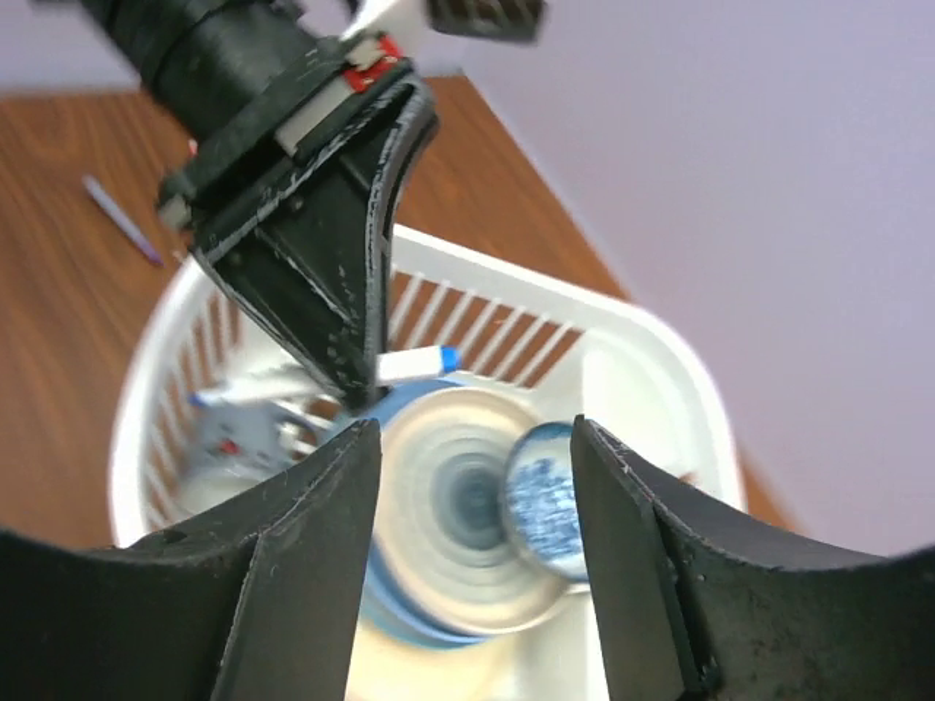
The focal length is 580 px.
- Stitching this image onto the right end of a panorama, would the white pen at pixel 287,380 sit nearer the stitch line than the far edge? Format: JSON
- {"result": "yes"}
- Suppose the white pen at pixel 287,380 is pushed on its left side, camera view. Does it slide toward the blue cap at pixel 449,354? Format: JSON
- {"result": "yes"}
